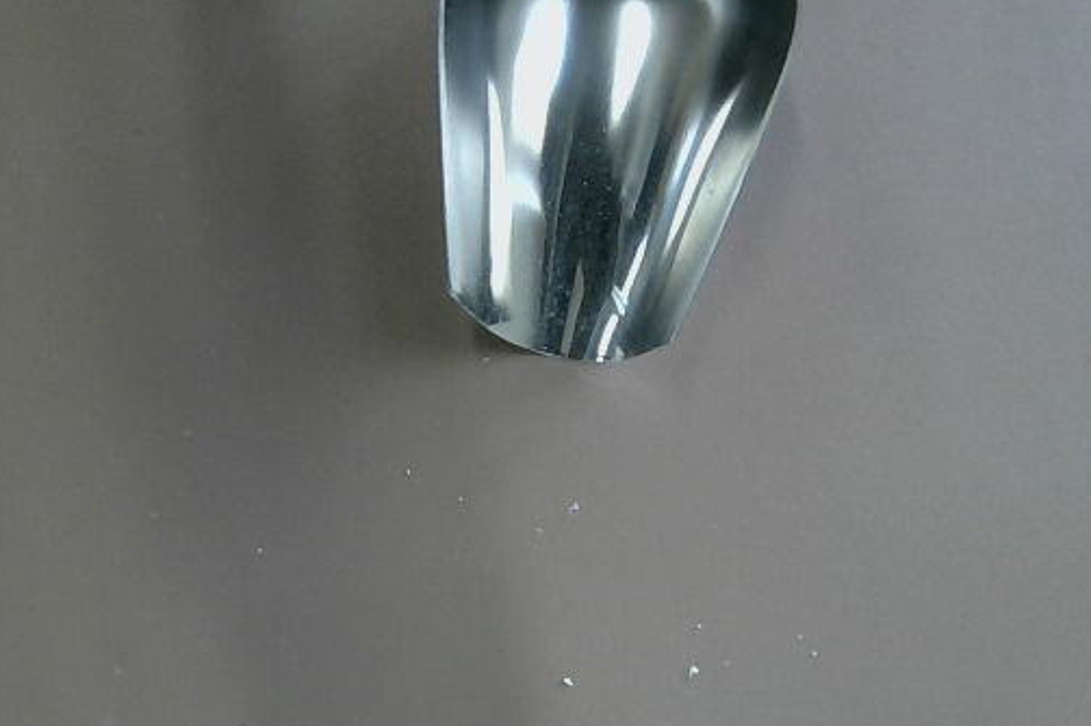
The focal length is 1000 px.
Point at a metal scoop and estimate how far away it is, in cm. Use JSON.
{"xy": [619, 14], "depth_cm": 28.4}
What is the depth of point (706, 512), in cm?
31.3
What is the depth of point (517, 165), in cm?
28.8
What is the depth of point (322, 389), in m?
0.32
